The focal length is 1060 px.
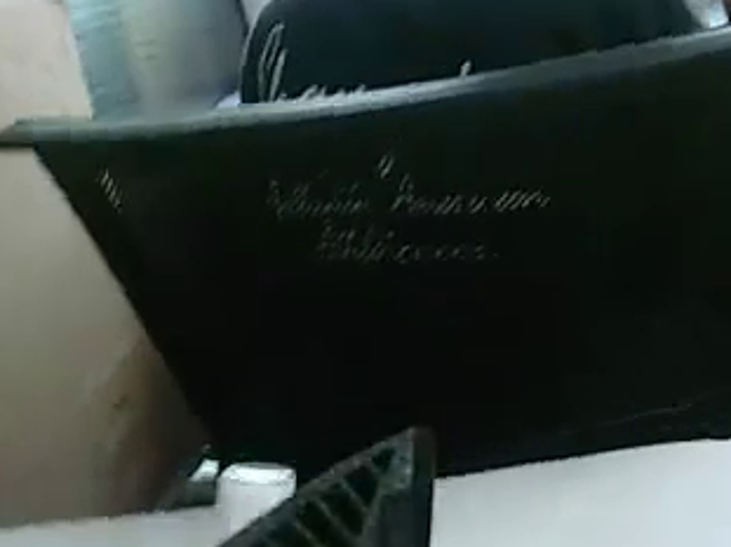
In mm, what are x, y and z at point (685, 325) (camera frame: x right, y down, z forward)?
(199, 32, 643)

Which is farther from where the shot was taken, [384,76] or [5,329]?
[5,329]

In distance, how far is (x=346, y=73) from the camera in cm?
71.0

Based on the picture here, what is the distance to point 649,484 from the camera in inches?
18.26

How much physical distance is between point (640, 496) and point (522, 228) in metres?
0.20

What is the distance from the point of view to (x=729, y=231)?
601 millimetres

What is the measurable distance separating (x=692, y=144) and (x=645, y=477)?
0.652 feet

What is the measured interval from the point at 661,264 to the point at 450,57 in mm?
197

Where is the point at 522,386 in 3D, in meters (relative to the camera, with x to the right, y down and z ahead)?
(0.102, 0.074, 0.681)

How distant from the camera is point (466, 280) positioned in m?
0.64

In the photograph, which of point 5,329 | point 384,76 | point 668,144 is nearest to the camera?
point 668,144

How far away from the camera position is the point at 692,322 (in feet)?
2.11

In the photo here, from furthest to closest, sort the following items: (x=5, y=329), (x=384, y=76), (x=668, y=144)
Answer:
(x=5, y=329), (x=384, y=76), (x=668, y=144)

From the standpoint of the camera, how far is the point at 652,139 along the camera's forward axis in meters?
0.56

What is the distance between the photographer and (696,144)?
567 millimetres

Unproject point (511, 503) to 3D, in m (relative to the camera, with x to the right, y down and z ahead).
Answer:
(0.065, 0.104, 0.473)

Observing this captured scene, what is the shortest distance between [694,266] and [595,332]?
75mm

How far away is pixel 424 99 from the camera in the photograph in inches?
22.38

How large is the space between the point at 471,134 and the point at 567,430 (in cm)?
22.9

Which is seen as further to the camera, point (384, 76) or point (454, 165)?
point (384, 76)

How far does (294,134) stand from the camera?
1.966 feet

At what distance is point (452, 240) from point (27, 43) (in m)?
0.81
